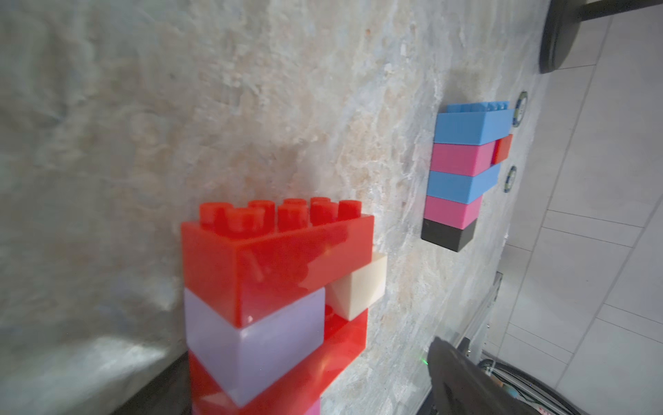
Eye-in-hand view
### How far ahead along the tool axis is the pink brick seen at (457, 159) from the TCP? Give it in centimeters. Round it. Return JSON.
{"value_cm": 10}

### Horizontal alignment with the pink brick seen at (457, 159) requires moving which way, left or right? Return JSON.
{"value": "right"}

